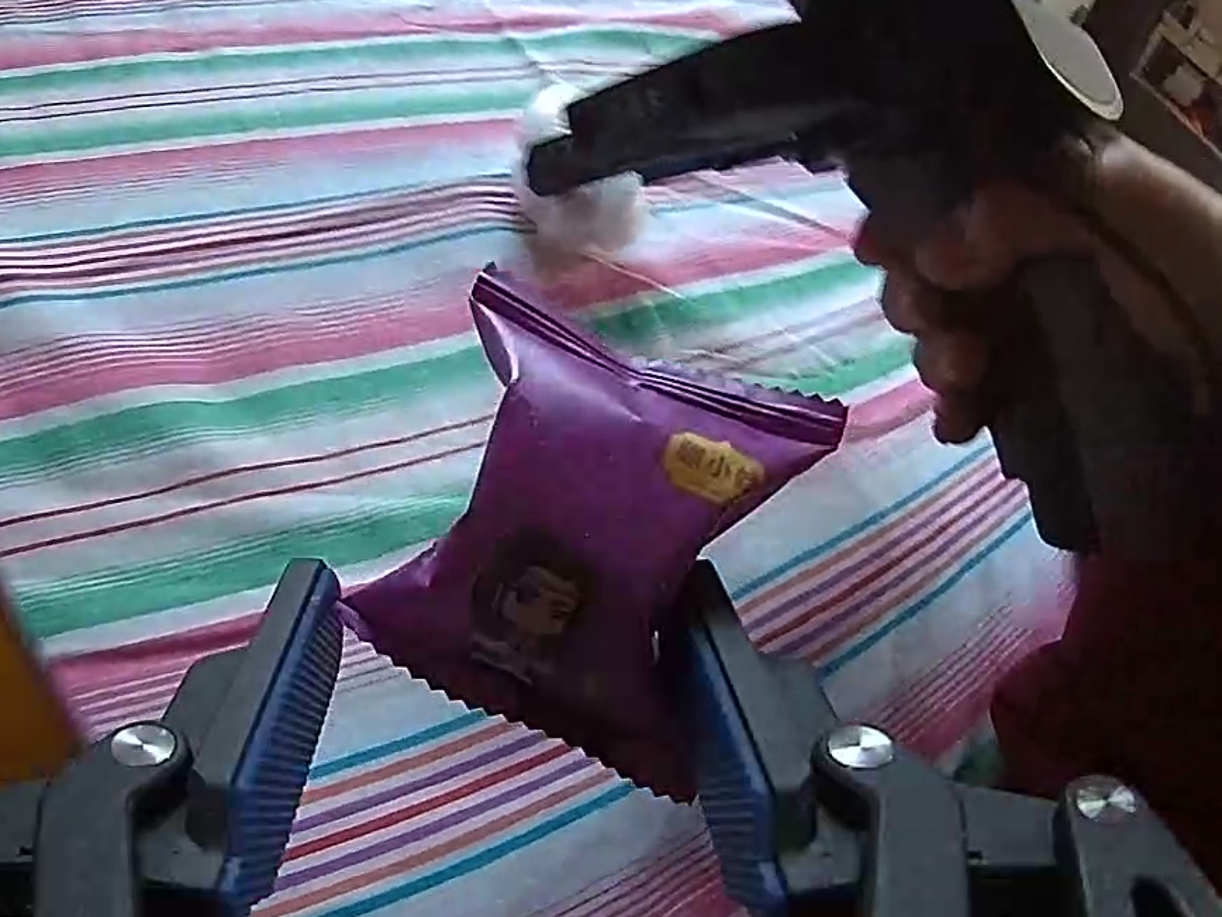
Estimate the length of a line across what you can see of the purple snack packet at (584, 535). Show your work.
Real size: about 5.3 cm
Edges: (510, 717), (656, 364)
Size in pixels = sqrt((656 - 510)^2 + (717 - 364)^2) = 382 px
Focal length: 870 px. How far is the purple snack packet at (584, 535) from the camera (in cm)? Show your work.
Depth = focal length * real size / size in pixels = 870 * 5.3 / 382 = 12.1 cm
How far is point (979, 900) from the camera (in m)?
0.063
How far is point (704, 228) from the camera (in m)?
0.336
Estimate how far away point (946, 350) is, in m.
0.187
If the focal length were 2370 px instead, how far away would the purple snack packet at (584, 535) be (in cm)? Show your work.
Depth = focal length * real size / size in pixels = 2370 * 5.3 / 382 = 32.9 cm
